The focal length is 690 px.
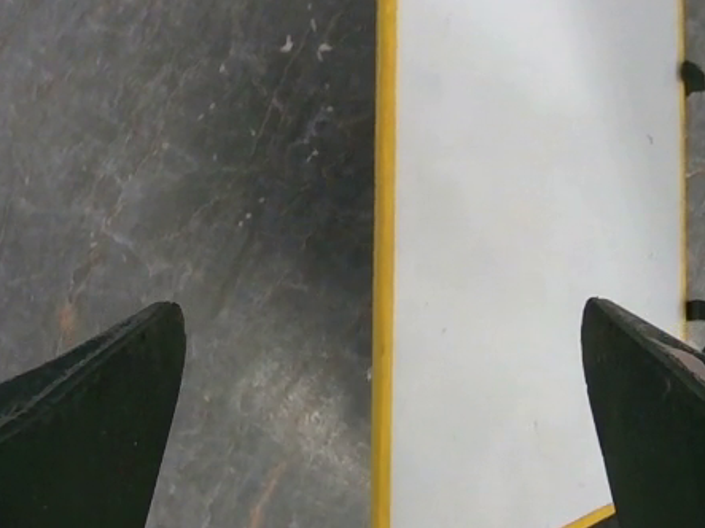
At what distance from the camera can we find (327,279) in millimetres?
459

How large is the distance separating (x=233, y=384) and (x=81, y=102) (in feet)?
0.69

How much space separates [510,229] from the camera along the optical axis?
304mm

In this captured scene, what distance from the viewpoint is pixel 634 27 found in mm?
392

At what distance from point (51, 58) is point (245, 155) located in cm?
14.4

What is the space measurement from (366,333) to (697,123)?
10.73 inches

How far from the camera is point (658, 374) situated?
0.10 meters

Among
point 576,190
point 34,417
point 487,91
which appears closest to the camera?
point 34,417

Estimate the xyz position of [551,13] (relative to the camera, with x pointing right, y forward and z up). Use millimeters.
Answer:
(98, 328, 124)

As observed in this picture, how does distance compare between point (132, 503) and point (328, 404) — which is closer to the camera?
point (132, 503)

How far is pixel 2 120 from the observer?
0.46 meters

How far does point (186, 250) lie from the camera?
18.05 inches

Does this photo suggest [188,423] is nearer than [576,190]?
No

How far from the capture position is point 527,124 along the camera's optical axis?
1.027 feet

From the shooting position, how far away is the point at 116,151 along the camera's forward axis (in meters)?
0.46

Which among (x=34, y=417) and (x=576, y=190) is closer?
(x=34, y=417)

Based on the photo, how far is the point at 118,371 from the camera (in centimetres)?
11.6

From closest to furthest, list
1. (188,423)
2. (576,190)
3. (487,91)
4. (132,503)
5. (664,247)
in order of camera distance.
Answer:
1. (132,503)
2. (487,91)
3. (576,190)
4. (664,247)
5. (188,423)

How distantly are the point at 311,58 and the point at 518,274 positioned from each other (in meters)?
0.23

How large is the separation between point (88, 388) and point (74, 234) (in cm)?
38.2

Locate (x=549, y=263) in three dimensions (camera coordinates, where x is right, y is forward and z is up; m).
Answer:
(0.095, 0.327, 0.001)

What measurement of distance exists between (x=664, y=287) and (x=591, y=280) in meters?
0.09

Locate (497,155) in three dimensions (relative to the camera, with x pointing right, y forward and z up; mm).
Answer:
(64, 297, 48)
